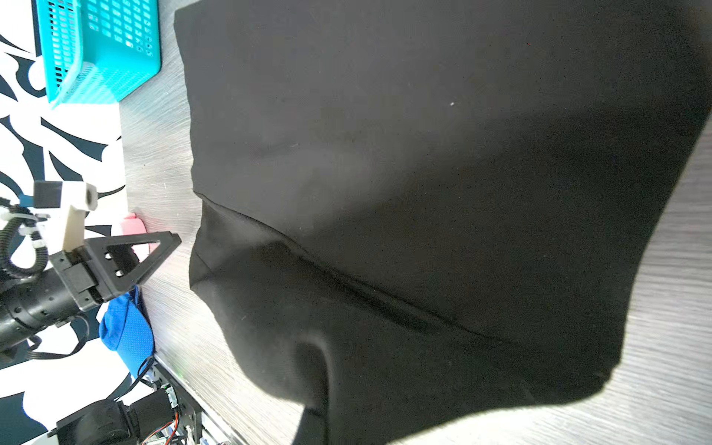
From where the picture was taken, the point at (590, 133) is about 116 mm away.
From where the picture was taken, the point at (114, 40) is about 356 mm away.
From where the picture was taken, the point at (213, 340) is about 374 mm away.
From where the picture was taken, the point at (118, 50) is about 361 mm away.
